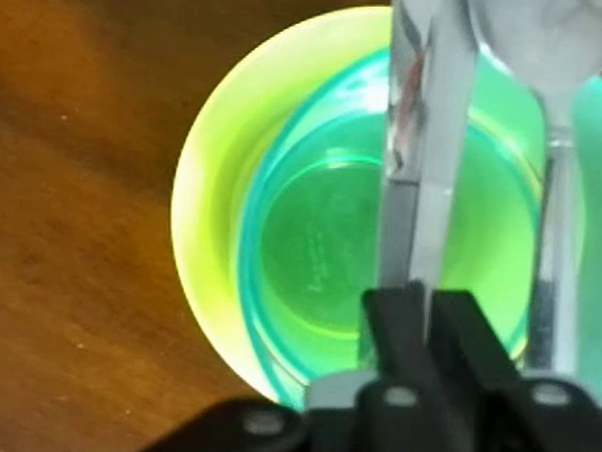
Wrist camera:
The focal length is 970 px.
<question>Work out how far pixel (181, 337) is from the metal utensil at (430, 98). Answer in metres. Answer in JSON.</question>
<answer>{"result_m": 0.165}</answer>
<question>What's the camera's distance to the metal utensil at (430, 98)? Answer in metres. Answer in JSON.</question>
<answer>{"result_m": 0.176}</answer>
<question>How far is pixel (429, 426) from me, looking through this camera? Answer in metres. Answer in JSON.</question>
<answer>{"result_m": 0.121}</answer>
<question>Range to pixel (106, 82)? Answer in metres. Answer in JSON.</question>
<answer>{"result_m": 0.314}</answer>
